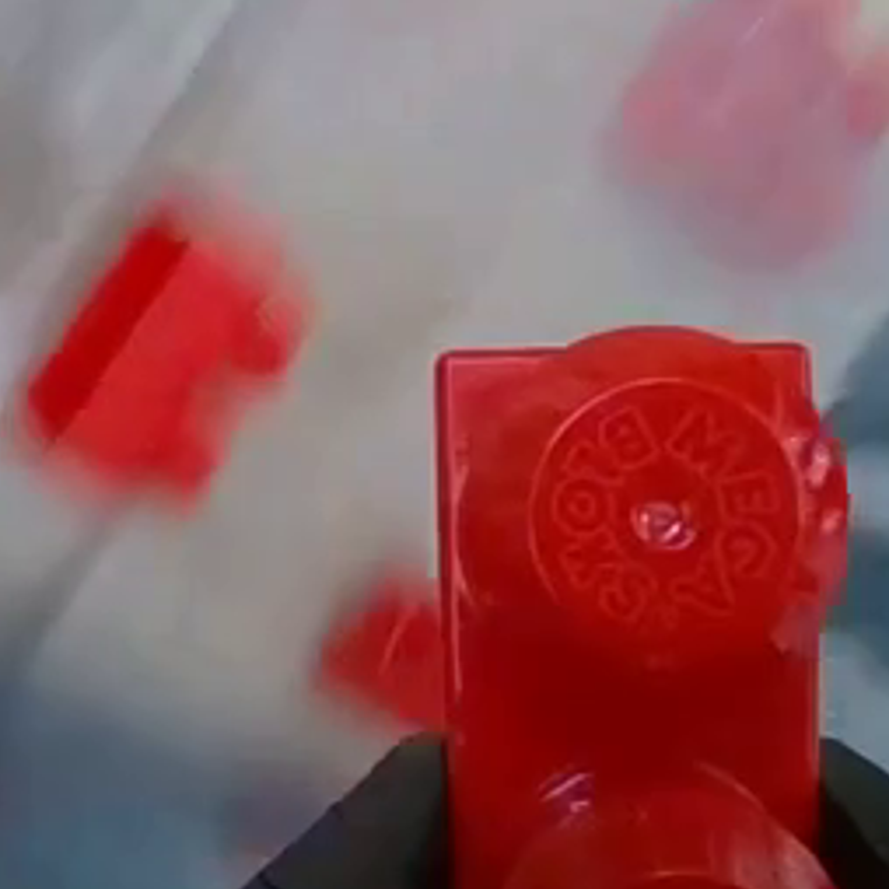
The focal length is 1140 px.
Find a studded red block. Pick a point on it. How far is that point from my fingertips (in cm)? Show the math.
Where the fingertips would meet: pixel (623, 799), depth ≈ 11.0 cm
Studded red block: pixel (638, 453), depth ≈ 7.6 cm
Ahead = object depth − fingertip depth = 7.6 − 11.0 = -3.4 cm
Right of the fingertips ≈ -0.2 cm
Down from the fingertips ≈ -2.9 cm
Distance = √(ahead² + right² + down²) = √((-3.4)² + (-0.2)² + (-2.9)²) = 4.5 cm
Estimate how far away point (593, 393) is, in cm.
7.7
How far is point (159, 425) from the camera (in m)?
0.28
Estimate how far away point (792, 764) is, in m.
0.09
